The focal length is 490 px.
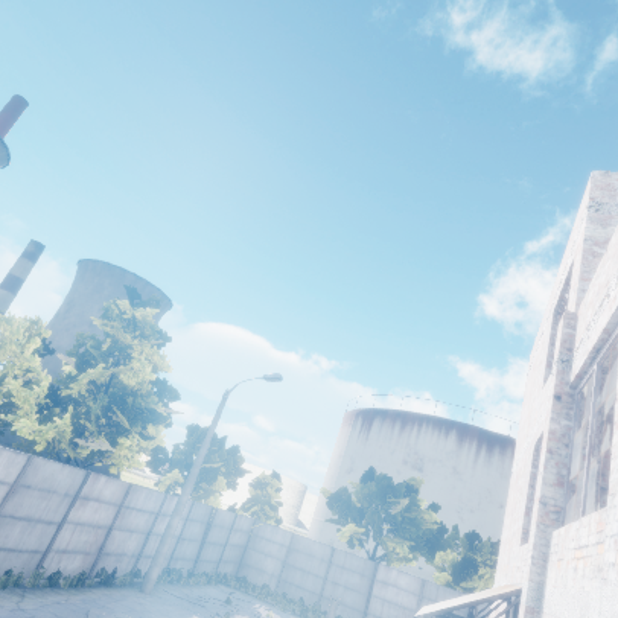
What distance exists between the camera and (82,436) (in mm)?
21821

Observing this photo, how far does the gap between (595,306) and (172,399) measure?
19990 millimetres

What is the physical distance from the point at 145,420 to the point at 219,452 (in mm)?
14730

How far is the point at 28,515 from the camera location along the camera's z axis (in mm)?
16117

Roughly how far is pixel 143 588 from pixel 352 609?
48.4 ft

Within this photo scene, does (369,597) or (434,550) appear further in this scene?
(434,550)

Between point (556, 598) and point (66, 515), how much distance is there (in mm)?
17004

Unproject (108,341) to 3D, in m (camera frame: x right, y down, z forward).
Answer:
(-9.47, 1.58, 23.58)

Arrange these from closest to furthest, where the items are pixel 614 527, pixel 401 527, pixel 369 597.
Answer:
pixel 614 527 < pixel 369 597 < pixel 401 527

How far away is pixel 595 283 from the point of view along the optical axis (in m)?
6.86

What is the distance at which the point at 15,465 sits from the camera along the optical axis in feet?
50.0

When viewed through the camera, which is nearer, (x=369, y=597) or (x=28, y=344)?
(x=28, y=344)

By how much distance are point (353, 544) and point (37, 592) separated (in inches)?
867

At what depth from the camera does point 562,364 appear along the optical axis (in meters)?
7.79

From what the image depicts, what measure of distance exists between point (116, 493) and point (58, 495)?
3163 millimetres

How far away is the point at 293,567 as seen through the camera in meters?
31.2

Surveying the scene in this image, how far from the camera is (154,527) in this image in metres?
22.8

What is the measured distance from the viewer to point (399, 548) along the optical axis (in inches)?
1257

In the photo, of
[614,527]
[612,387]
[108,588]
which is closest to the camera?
[614,527]

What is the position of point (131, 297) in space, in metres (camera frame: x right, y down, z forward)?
(-8.14, -0.50, 22.89)

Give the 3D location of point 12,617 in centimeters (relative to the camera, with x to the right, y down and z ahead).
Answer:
(-776, 812, 1305)

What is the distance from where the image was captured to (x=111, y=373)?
22.2 meters

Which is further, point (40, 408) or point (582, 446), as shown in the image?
point (40, 408)
